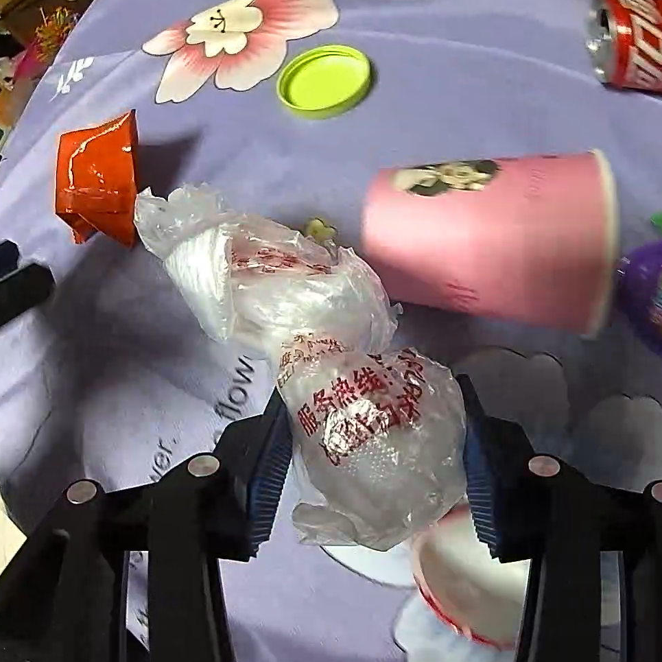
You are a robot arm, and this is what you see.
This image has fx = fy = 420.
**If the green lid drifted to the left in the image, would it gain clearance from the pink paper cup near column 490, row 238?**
Yes

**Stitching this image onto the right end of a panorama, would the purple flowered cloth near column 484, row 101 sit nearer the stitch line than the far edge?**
No

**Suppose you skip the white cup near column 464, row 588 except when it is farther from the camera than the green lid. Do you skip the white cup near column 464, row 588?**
Yes

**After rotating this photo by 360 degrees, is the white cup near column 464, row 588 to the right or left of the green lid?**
Right

